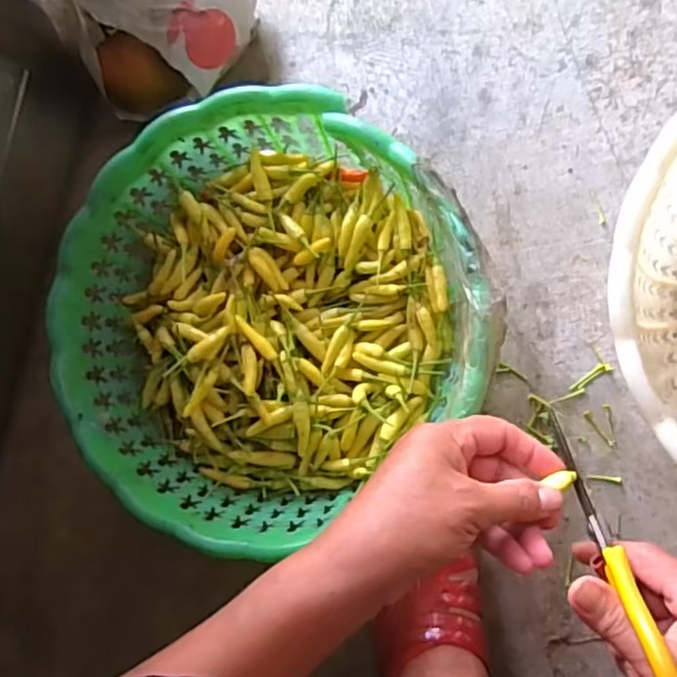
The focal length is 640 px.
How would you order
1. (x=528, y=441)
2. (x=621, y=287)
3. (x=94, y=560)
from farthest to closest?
(x=94, y=560) > (x=621, y=287) > (x=528, y=441)

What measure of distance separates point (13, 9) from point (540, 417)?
0.57 meters

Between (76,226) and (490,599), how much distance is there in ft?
1.47

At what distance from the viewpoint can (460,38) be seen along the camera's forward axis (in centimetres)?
56.2

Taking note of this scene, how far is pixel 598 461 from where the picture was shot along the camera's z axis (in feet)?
1.63

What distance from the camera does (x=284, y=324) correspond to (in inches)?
21.04

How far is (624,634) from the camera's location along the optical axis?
0.29m

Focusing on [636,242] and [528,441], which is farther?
[636,242]

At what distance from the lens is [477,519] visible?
0.998ft

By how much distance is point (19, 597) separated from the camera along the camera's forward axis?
649 mm

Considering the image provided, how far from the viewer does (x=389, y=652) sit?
0.49 m

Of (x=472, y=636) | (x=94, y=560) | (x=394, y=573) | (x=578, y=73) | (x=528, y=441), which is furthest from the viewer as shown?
(x=94, y=560)

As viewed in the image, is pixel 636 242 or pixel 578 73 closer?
pixel 636 242

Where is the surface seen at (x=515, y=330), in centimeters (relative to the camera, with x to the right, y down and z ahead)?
(15.0, -0.6, 52.6)

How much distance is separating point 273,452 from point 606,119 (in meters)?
0.39

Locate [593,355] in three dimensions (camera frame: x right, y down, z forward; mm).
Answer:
(210, 14, 504)

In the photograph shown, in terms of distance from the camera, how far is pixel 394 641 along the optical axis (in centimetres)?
49.4

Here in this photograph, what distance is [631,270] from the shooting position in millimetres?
407

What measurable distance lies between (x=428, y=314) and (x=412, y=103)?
0.655 feet

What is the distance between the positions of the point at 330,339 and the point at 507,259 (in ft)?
0.54

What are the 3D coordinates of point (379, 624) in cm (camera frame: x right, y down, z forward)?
(3.4, 22.9, 50.7)

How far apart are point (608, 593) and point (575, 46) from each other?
0.45m

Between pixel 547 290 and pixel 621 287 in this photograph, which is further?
pixel 547 290
